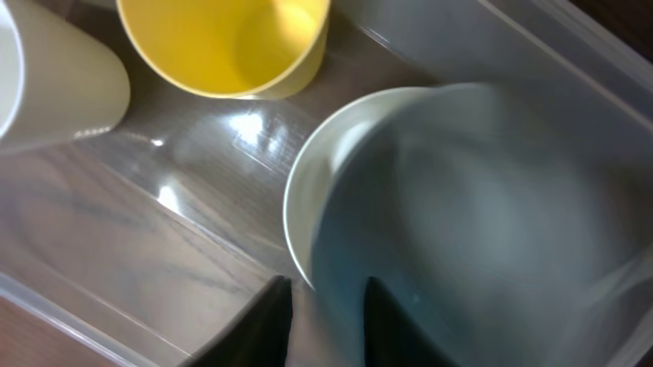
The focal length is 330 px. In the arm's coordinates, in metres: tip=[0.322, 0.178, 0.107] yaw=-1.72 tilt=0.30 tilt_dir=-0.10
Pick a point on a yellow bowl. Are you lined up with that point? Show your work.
Yellow bowl: pixel (235, 49)
Spot straight below the gripper: (326, 213)
Offset right in the picture ≈ -0.053 m
Offset up in the picture ≈ 0.098 m
Picture right, in the arm's axes = (cos(yaw), sin(yaw)) = (cos(-1.72), sin(-1.72)) = (-0.149, -0.989)
Picture up, in the arm's axes = (-sin(yaw), cos(yaw)) = (0.989, -0.149)
Move = offset right * picture right + offset up * picture up = -0.053 * (-0.149, -0.989) + 0.098 * (0.989, -0.149) = (0.105, 0.038) m
New position = tip + move = (0.322, 0.178) + (0.105, 0.038) = (0.427, 0.216) m
Length of the move = sqrt(0.105^2 + 0.038^2) = 0.112 m
Lined up (within 0.02 m)? 0.112 >= 0.02, so no
